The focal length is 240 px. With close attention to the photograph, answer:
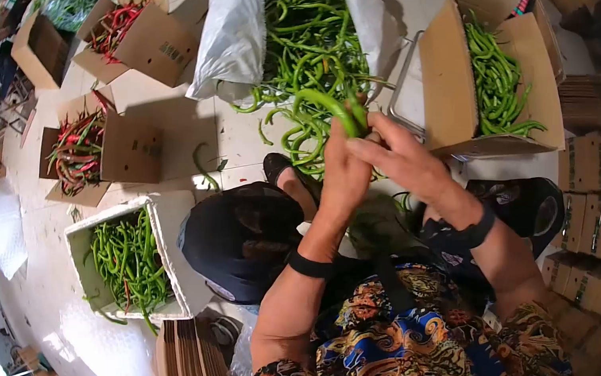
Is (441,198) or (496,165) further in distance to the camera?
(496,165)

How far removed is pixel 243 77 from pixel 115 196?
28.79 inches

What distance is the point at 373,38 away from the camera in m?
0.574

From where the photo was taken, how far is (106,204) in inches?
31.32

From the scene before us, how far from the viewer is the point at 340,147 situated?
0.915ft

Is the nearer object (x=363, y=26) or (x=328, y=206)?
(x=328, y=206)

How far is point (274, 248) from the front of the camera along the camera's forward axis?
0.327 metres

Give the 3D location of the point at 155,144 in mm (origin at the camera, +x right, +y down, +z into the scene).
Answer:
(-503, -153, 732)

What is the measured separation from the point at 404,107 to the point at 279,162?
1.283ft

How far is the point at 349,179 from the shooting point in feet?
0.884

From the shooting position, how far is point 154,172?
74.2 centimetres

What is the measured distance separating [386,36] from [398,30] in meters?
0.131

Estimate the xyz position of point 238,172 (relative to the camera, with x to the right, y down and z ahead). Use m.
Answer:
(-0.194, -0.049, 0.750)

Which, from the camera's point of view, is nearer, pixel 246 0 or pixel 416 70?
pixel 246 0

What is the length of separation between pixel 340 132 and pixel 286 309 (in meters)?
0.235

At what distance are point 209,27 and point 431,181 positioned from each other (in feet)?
1.941

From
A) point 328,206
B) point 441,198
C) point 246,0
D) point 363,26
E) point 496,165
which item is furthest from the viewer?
point 496,165

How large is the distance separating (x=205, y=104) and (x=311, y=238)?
2.156 ft

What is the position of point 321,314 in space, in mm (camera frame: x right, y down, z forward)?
(36, 215, 373)

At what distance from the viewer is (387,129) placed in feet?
0.866

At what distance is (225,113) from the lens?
74.1 centimetres

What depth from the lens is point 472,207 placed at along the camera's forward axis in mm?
226

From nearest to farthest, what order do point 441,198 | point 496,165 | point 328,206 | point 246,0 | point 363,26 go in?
point 441,198 → point 328,206 → point 246,0 → point 363,26 → point 496,165
